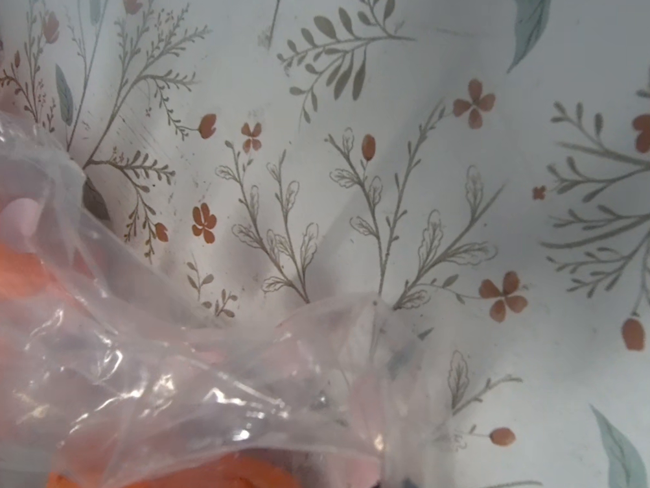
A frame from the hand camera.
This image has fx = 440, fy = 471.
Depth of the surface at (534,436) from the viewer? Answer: 12.3 centimeters.
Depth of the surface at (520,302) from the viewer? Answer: 12.3 centimeters.
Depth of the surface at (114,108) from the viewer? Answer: 24.3 centimeters.
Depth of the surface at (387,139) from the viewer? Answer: 14.8 centimeters.
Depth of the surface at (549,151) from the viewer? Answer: 11.5 centimeters.
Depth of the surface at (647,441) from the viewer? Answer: 10.3 centimeters.
